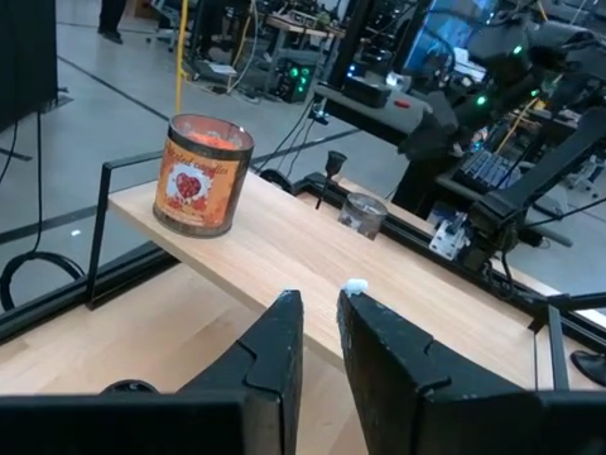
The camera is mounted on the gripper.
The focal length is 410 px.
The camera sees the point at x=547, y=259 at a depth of 294 centimetres.
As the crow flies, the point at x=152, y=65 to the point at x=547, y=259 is 387 centimetres.
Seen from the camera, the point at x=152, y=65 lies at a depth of 402 centimetres.
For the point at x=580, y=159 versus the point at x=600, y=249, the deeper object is the point at x=600, y=249.
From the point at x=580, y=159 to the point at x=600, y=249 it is 339 centimetres.
